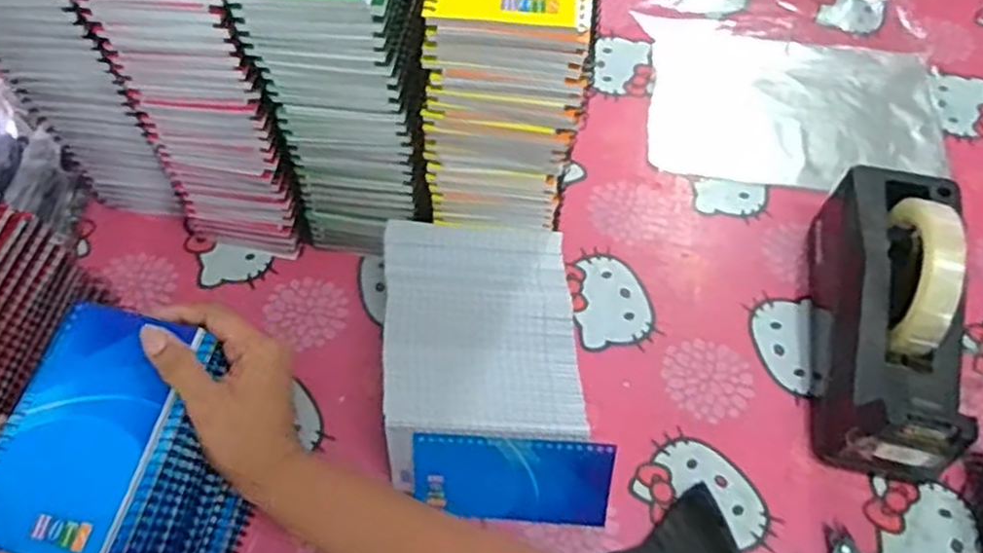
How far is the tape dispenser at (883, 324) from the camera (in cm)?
52.5
